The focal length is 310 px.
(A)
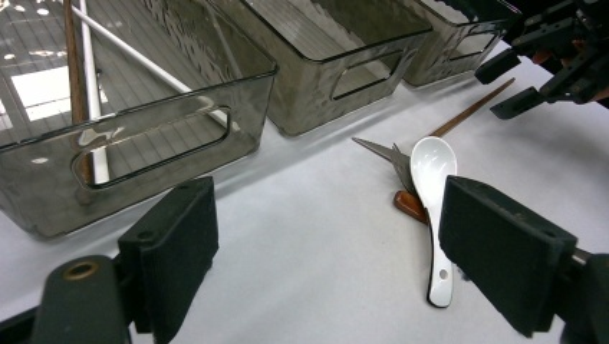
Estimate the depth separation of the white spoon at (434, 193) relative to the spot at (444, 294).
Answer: Approx. 4.1 centimeters.
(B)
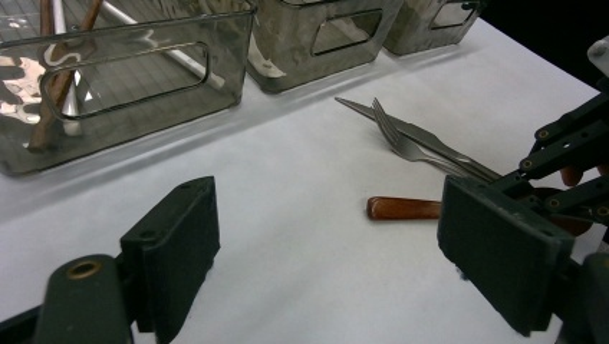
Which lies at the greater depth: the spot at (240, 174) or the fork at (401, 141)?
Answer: The fork at (401, 141).
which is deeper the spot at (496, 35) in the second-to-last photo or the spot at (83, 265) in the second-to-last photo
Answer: The spot at (496, 35) in the second-to-last photo.
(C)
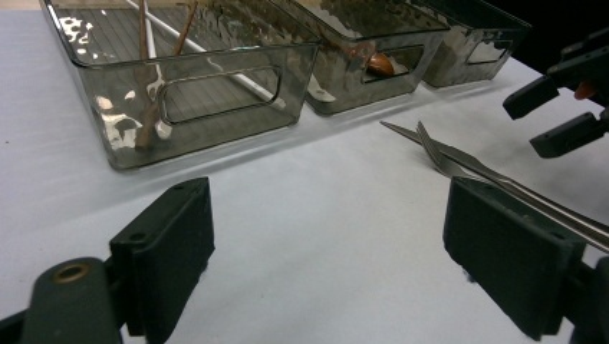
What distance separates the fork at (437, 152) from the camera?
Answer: Approx. 27.5 centimeters.
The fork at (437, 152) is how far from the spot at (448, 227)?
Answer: Approx. 19.8 centimeters.
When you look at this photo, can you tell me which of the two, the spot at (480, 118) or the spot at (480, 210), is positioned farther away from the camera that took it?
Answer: The spot at (480, 118).
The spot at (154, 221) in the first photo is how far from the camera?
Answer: Approx. 7.2 centimeters.
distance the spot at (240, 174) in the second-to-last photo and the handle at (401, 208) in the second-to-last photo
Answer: Approx. 11.2 centimeters.
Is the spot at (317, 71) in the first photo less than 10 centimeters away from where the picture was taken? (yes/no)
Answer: No.
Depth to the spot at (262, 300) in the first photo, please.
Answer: Approx. 18.1 centimeters.
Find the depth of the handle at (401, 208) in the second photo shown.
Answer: Approx. 21.4 centimeters.
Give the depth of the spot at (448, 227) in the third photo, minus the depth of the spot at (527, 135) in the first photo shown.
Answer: -26.0 centimeters.
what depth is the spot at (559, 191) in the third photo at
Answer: Approx. 29.6 centimeters.
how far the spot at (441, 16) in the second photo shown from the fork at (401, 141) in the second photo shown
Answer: Approx. 17.8 centimeters.
